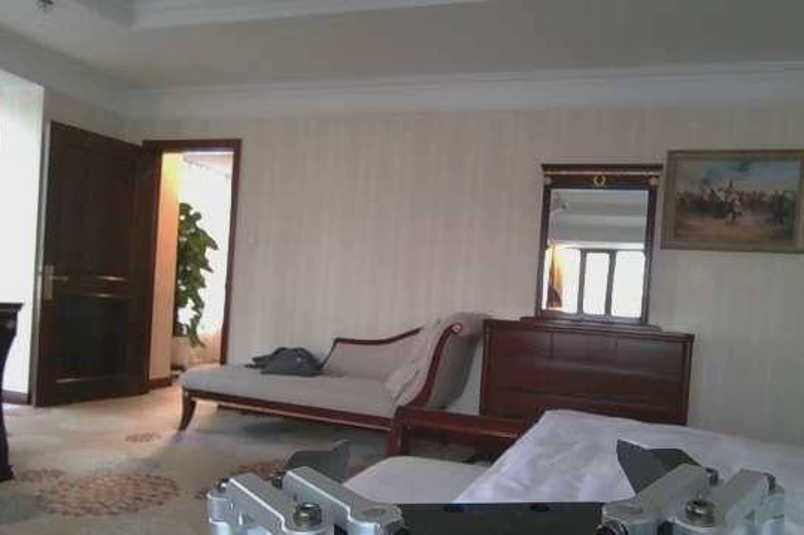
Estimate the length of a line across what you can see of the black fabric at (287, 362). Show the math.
Physical span ≈ 33.2 cm
Edges: (266, 362), (316, 362)
Apparent span = 316 - 266 = 50 px
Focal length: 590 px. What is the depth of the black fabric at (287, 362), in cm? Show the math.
Depth = focal length · physical span / apparent span = 590 · 33.2 / 50 = 391.8 cm
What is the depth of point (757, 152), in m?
3.364
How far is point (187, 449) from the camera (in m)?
3.234
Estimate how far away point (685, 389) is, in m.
3.070
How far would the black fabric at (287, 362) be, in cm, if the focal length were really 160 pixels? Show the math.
Depth = focal length · physical span / apparent span = 160 · 33.2 / 50 = 106.2 cm
